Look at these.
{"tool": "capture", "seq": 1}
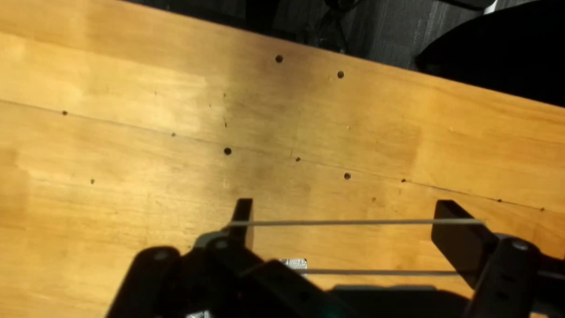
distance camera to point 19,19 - 38.5 cm
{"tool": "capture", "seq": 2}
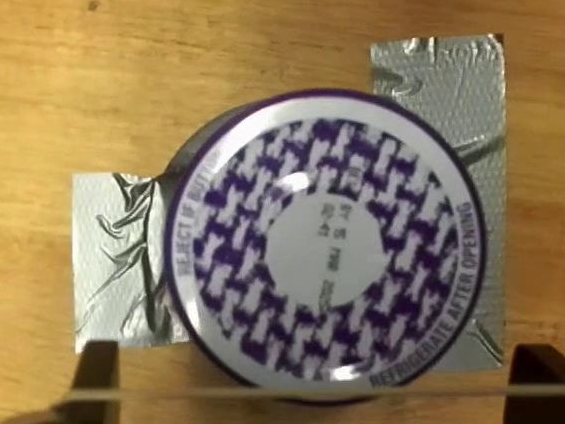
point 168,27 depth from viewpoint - 28.6 cm
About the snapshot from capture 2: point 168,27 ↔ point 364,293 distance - 16.0 cm
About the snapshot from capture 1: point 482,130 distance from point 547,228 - 17.8 cm
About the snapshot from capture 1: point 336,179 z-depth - 44.5 cm
